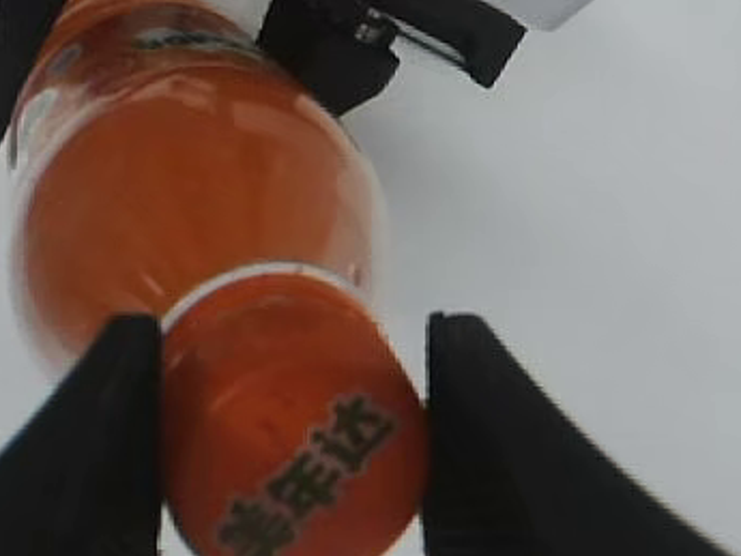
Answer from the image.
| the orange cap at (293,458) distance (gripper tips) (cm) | 1.2 |
